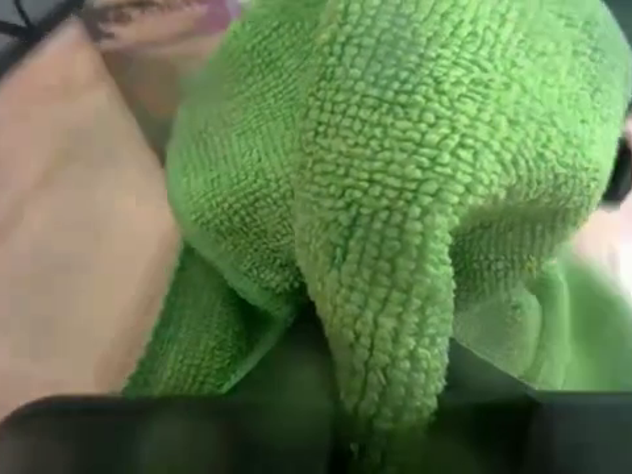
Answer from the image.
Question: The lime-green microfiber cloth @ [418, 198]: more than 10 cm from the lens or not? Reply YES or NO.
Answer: NO

